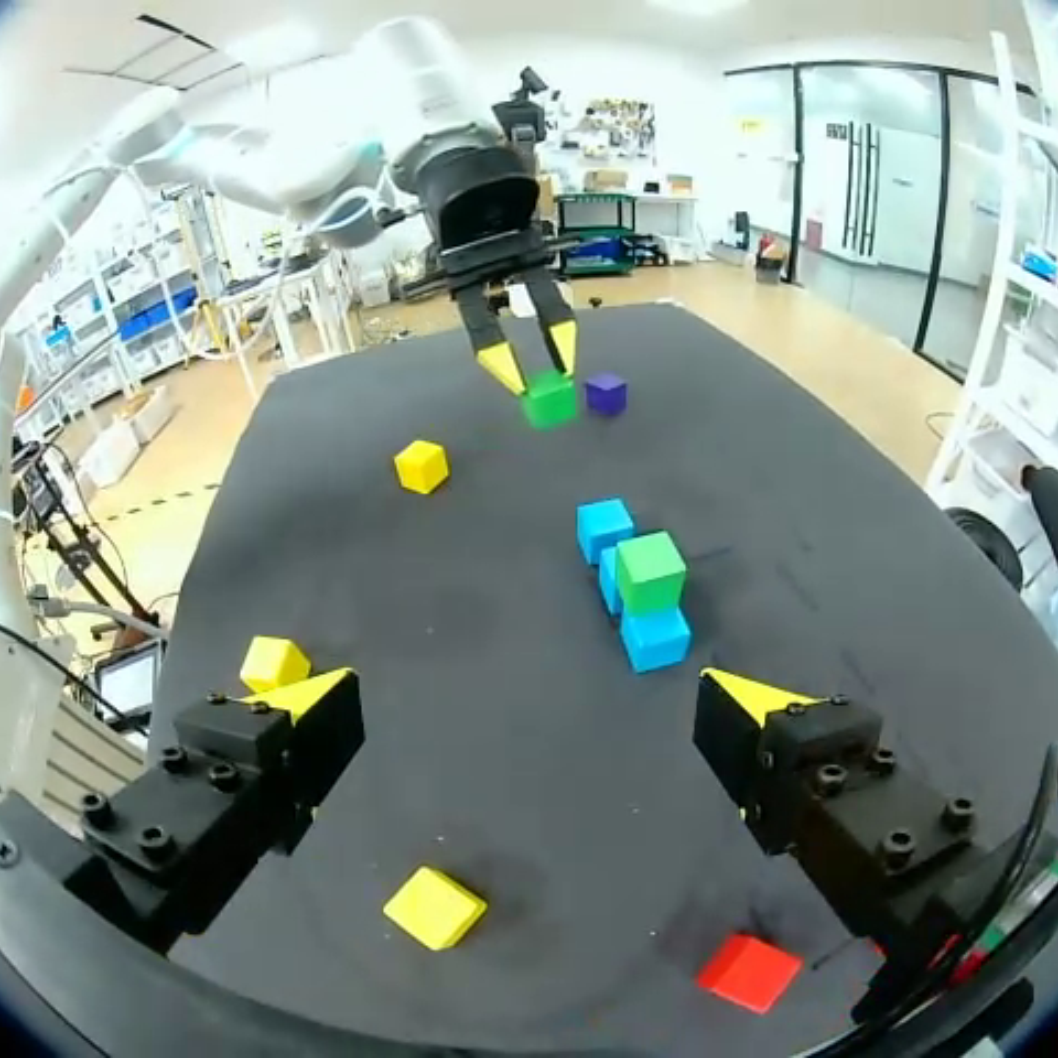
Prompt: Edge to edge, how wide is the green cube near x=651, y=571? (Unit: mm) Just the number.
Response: 35

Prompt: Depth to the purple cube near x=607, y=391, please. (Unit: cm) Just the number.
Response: 43.7

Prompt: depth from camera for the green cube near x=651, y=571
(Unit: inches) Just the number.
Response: 9.0

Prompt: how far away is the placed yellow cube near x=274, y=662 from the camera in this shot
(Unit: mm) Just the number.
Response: 226

